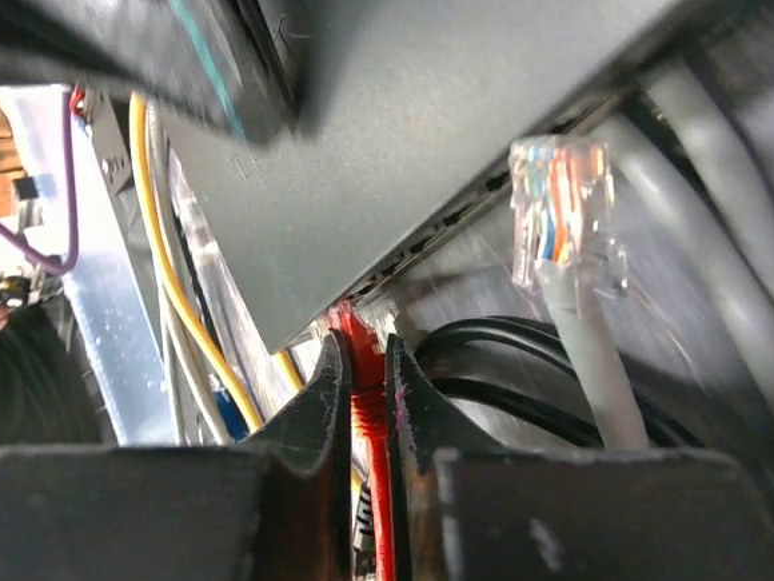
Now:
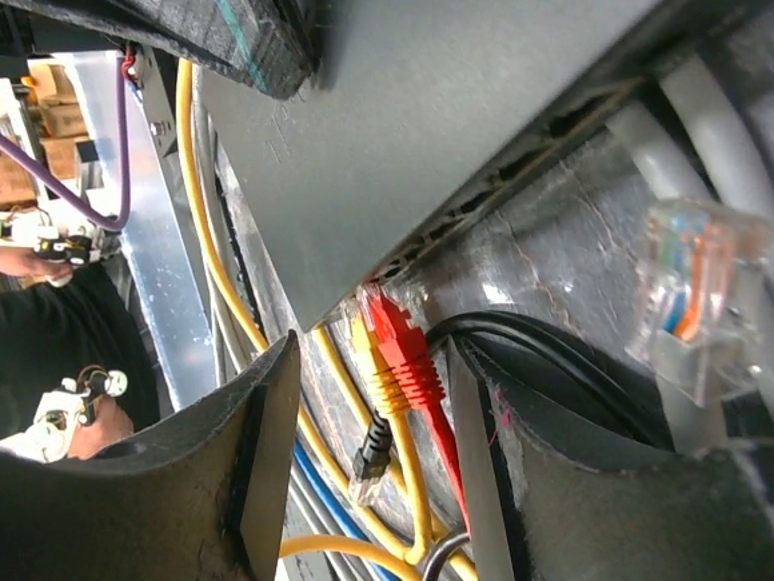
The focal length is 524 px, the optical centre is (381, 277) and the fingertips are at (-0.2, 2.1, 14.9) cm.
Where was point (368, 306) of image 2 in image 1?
[340, 323]
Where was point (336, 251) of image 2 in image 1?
[311, 269]
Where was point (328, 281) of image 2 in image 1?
[300, 299]
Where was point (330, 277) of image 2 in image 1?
[302, 295]
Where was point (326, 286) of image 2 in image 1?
[297, 305]
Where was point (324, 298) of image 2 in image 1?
[295, 318]
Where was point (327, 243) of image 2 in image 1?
[300, 261]
